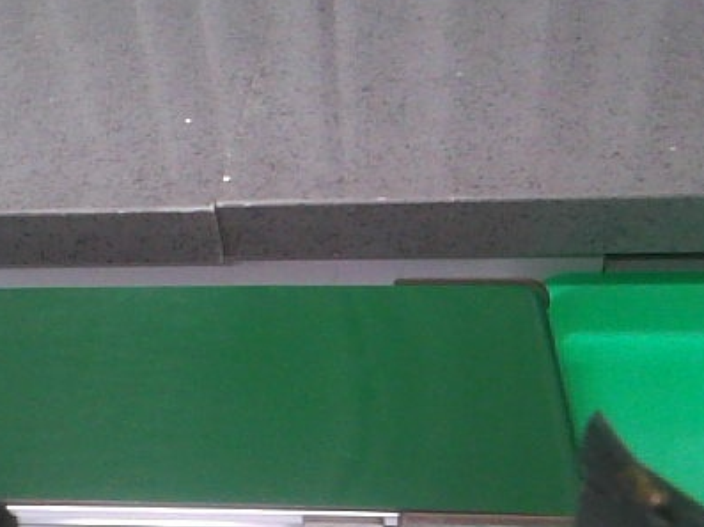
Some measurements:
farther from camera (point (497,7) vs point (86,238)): point (497,7)
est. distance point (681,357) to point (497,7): 13 inches
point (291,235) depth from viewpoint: 20 inches
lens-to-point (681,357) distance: 21 inches
